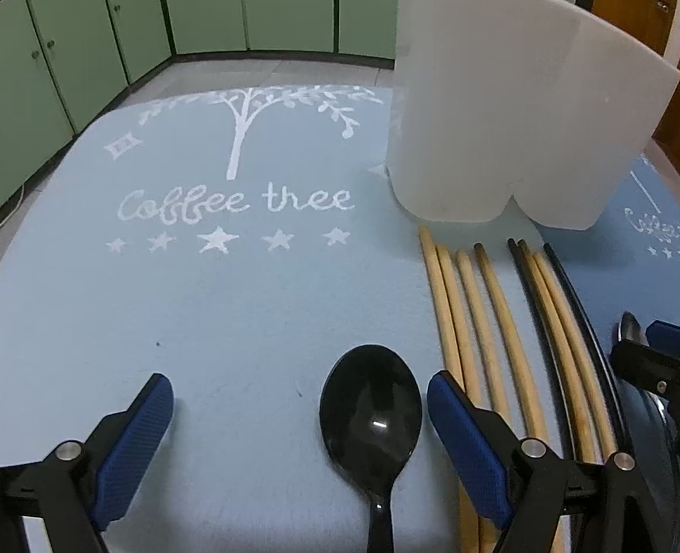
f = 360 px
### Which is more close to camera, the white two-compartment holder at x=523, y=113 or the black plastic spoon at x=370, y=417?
The black plastic spoon is closer to the camera.

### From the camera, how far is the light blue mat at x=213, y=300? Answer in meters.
Roughly 0.143 m.

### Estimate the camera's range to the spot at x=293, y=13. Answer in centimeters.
That's 136.7 cm.

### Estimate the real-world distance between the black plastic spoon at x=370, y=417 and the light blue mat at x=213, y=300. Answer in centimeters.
8.1 cm or so.

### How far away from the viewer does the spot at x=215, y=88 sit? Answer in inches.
Around 53.8 in.

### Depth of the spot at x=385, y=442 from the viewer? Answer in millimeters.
Estimated at 100 mm.

